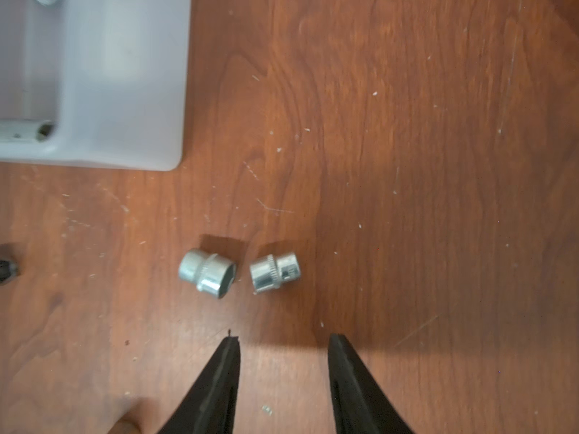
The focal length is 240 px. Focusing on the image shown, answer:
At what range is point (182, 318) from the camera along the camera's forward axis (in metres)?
0.130

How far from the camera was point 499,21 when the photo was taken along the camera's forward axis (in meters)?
0.121

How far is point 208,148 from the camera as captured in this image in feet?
0.420

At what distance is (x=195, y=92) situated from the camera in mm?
128

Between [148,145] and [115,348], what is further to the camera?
[115,348]

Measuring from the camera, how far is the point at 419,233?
0.125 metres

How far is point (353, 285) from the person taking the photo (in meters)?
0.126

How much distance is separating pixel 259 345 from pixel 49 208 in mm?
136

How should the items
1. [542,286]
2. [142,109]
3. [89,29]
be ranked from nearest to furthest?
[89,29] → [142,109] → [542,286]

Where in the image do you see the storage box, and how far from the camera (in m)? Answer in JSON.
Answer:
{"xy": [130, 93], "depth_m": 0.081}

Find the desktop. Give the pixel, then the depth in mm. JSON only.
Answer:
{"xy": [439, 187], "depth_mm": 124}

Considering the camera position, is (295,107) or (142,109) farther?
(295,107)

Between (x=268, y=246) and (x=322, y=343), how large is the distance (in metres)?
0.055

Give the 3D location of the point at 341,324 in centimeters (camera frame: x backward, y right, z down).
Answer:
(-12.7, 2.7, 5.1)

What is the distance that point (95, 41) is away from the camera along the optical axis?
65mm

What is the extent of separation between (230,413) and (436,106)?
155mm

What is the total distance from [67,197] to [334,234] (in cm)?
14.8

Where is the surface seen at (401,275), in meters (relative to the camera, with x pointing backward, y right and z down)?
(-0.126, 0.057, 0.028)

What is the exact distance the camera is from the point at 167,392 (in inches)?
5.15
